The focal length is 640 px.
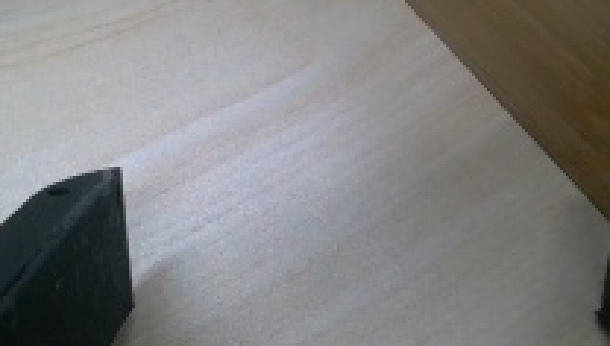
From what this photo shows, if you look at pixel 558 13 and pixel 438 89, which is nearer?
pixel 558 13

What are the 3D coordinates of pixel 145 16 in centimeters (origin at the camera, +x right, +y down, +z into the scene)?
(-4.4, -4.3, 17.6)

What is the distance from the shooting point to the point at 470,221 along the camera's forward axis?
148mm

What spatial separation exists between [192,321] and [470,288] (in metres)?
0.062

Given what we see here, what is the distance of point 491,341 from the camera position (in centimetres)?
13.6

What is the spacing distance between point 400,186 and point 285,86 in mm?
40

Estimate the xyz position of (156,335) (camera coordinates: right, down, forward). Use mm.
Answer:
(-31, 35, 135)

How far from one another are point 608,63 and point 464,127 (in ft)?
0.137

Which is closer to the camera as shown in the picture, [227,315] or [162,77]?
[227,315]

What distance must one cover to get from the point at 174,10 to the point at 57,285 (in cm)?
11.4

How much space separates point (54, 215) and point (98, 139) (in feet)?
0.250

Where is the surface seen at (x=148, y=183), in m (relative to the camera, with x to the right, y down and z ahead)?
(-0.037, 0.002, 0.152)

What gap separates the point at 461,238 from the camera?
0.480ft

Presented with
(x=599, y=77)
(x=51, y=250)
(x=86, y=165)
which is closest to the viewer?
(x=51, y=250)

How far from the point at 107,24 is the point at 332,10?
0.203 ft

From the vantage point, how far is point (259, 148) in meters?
0.157

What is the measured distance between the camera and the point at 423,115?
0.162 meters

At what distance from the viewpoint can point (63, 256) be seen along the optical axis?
0.081 metres

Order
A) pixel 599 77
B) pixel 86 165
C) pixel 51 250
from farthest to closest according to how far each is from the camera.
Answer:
1. pixel 86 165
2. pixel 599 77
3. pixel 51 250

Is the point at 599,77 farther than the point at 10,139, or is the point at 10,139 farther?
the point at 10,139

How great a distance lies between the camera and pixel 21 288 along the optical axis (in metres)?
0.071

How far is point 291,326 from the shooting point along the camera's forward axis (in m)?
0.136

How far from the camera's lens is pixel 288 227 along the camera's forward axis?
0.483 feet
